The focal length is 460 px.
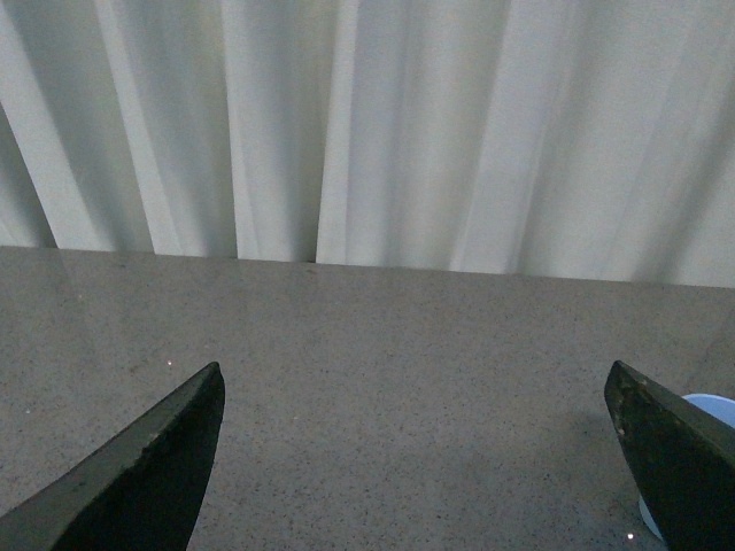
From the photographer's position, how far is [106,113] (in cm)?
61.9

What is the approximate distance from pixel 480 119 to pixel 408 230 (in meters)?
0.19

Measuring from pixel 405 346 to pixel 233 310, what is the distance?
0.23m

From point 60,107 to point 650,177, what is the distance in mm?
788

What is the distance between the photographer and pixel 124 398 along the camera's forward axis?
1.514 ft

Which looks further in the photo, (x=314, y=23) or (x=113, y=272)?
(x=113, y=272)

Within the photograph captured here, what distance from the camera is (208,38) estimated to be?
1.869ft

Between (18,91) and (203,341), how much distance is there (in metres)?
0.40

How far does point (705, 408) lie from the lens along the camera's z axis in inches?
13.83

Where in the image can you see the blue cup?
(702, 403)

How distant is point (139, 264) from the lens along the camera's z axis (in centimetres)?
70.7

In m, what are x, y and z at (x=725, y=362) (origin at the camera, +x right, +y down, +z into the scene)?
(0.423, 0.094, 0.536)

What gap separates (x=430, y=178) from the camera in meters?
0.65

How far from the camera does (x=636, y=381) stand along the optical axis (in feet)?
0.29

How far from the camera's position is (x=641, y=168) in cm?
59.2

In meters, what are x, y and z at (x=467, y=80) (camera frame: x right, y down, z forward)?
(0.127, -0.254, 0.575)

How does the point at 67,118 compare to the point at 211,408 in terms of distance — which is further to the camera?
the point at 67,118

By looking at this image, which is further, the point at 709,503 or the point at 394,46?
the point at 394,46
